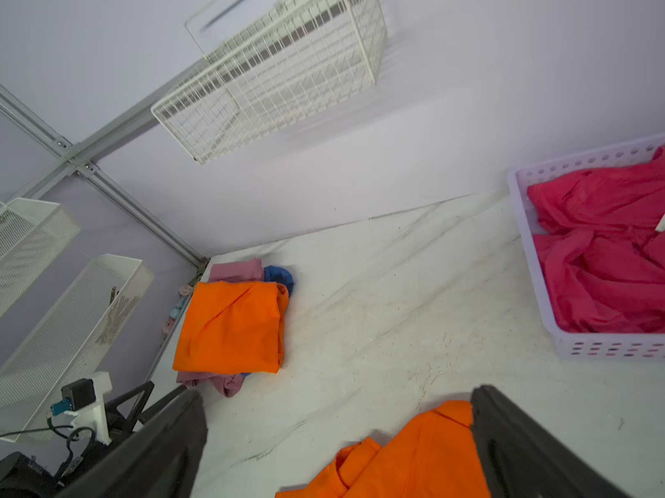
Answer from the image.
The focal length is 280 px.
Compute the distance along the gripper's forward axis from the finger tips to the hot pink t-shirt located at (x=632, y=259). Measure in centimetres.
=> 22.4
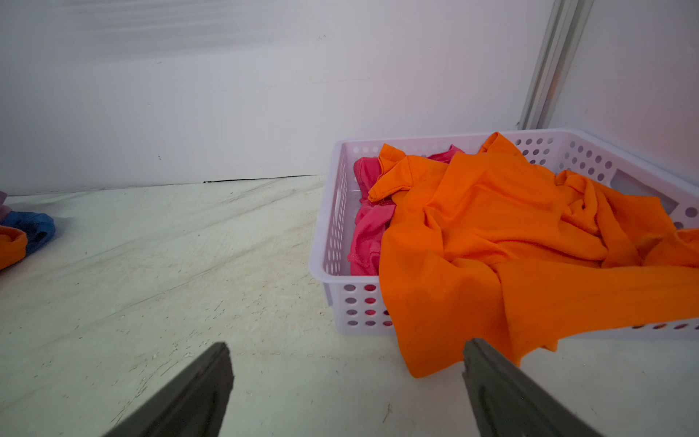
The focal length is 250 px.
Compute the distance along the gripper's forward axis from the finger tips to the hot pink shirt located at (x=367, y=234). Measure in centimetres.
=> 14.0
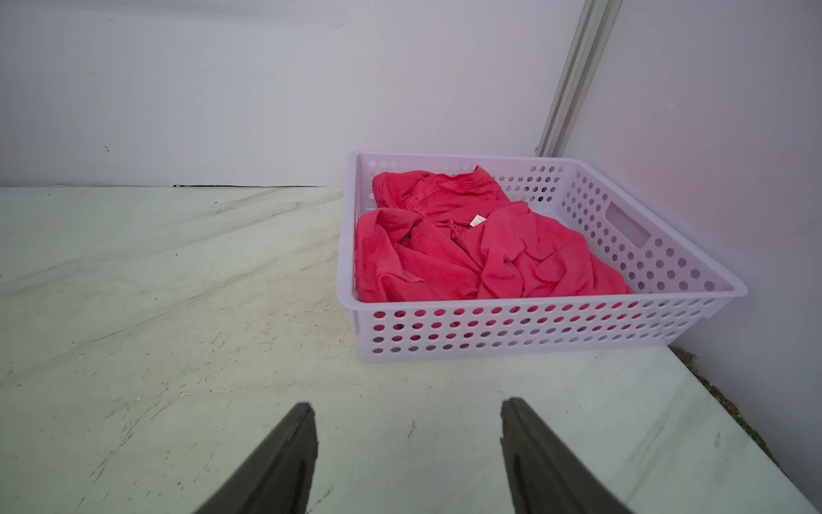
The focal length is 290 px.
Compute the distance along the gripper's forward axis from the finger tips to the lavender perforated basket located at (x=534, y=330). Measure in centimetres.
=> 12.7
